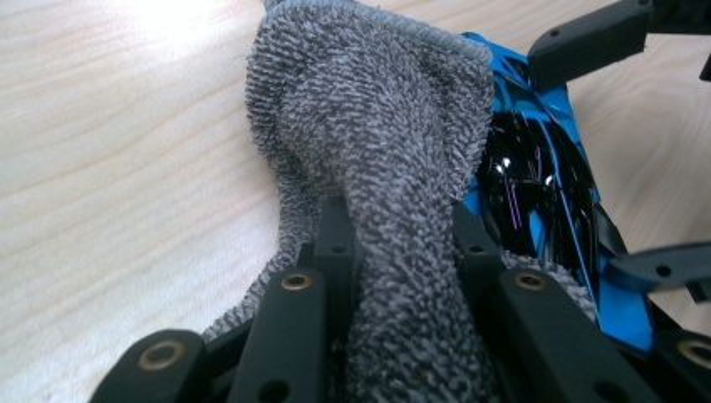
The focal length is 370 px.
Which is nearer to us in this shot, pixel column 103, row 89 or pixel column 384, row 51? pixel column 384, row 51
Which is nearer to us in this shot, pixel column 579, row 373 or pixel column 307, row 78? pixel column 579, row 373
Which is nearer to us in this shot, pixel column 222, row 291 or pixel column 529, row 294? pixel column 529, row 294
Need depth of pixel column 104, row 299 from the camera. about 10.2 cm
